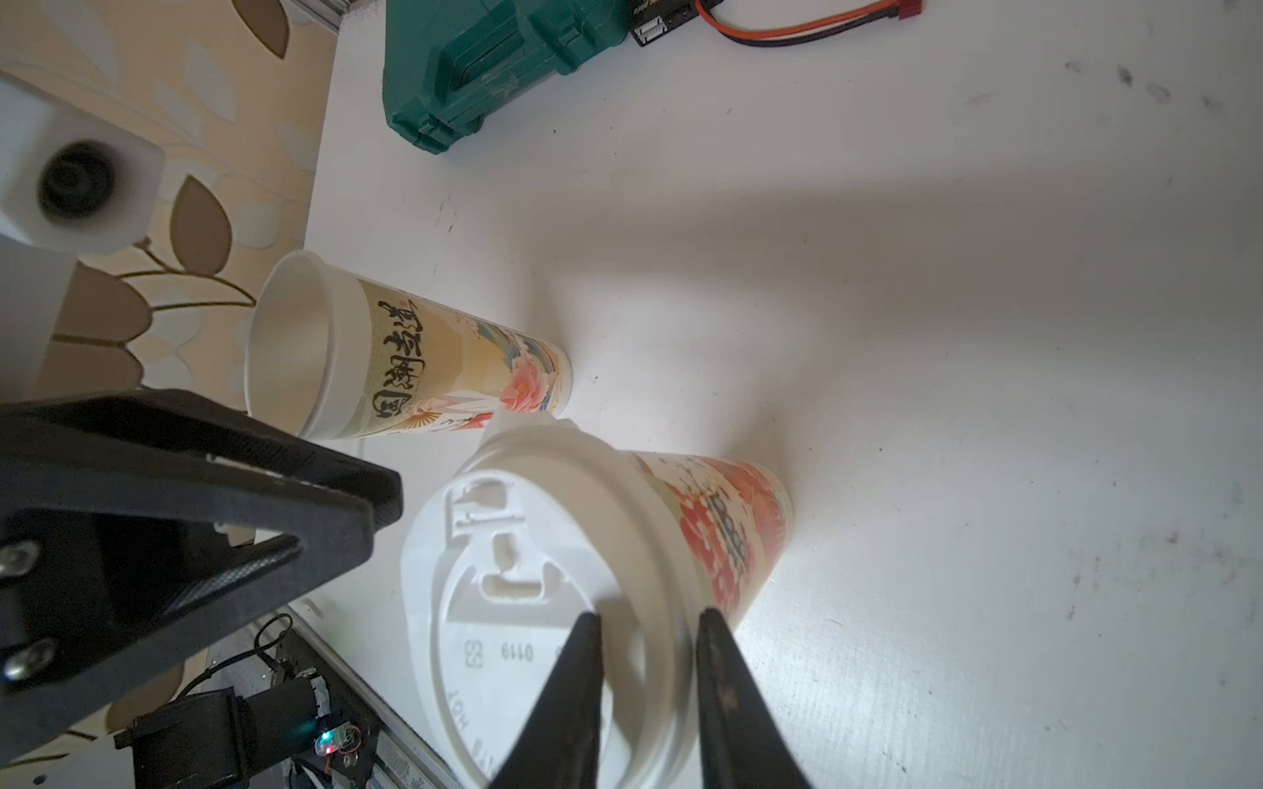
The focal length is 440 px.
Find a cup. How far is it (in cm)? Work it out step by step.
Pixel: (366, 359)
Edges: (380, 433), (431, 301)
Apparent size = sqrt((431 - 380)**2 + (433 - 301)**2) = 142 px
Physical size ~ 7.0 cm
Distance from the camera = focal length * physical size / apparent size = 440 * 7.0 / 142 = 21.7 cm
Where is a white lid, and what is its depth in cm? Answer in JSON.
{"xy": [546, 538], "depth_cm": 11.0}
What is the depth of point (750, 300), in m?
0.27
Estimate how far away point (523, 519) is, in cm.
11.4
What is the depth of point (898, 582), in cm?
22.1
